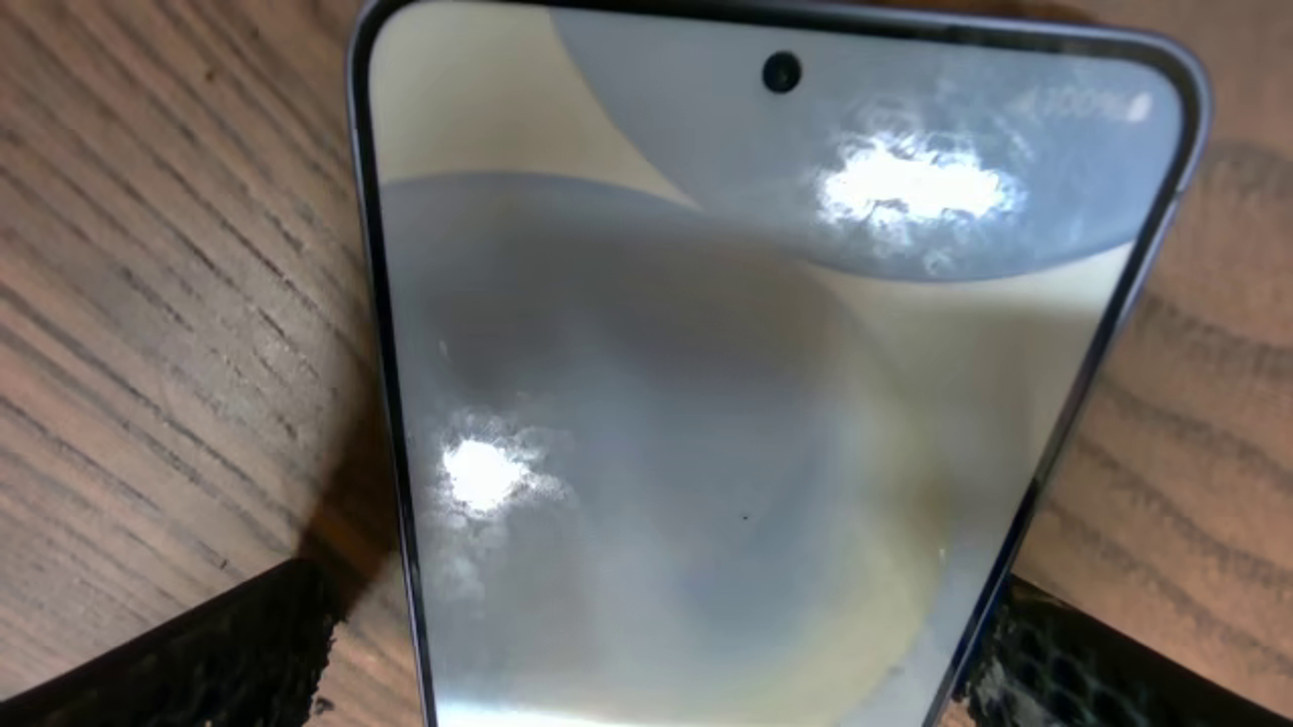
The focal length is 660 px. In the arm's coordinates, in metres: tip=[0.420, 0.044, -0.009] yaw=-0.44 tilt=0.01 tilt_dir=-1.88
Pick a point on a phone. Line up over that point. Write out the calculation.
Phone: pixel (764, 225)
Going straight down, the gripper lands at: (642, 596)
Gap right in the image ≈ 0.012 m
Gap up in the image ≈ 0.055 m
Image right, in the arm's axes = (cos(yaw), sin(yaw)) = (cos(-0.44), sin(-0.44)) = (0.905, -0.426)
Image up, in the arm's axes = (-sin(yaw), cos(yaw)) = (0.426, 0.905)
Move = gap right · image right + gap up · image up = 0.012 · (0.905, -0.426) + 0.055 · (0.426, 0.905) = (0.034, 0.045) m
New position = tip + move = (0.420, 0.044) + (0.034, 0.045) = (0.454, 0.089) m
Length of the move = √(0.034² + 0.045²) = 0.056 m
Lined up to begin with (within 0.02 m)? 0.056 ≥ 0.02, so no
